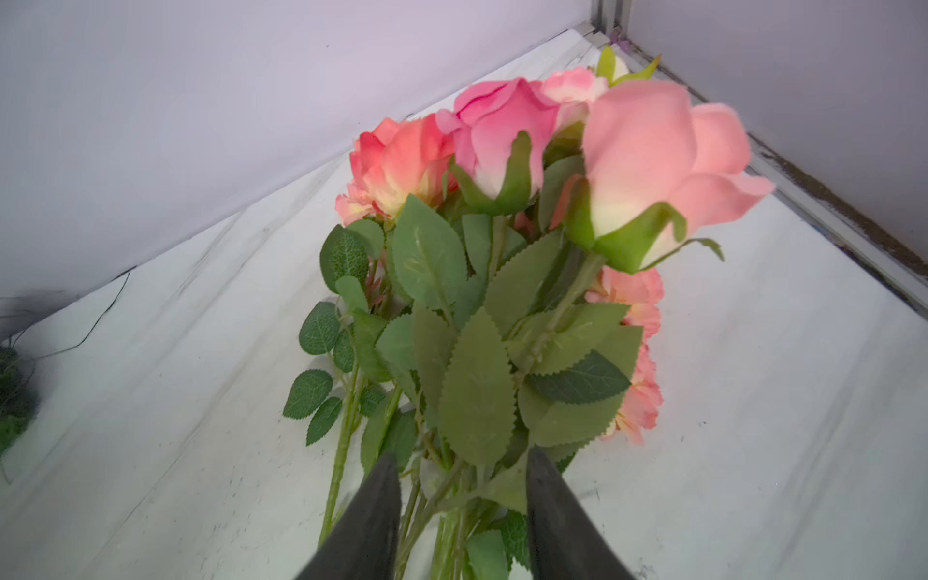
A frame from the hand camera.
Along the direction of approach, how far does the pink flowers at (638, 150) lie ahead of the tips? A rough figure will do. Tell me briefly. Estimated 3 inches.
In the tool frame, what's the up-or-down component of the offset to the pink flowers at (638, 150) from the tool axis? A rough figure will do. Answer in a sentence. The pink flowers at (638, 150) are 3 inches up.
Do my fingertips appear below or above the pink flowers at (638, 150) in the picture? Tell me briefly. The fingertips appear below the pink flowers at (638, 150) in the picture.
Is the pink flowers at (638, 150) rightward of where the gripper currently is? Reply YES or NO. YES
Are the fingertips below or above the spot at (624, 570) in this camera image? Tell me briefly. The fingertips appear above the spot at (624, 570) in the camera image.
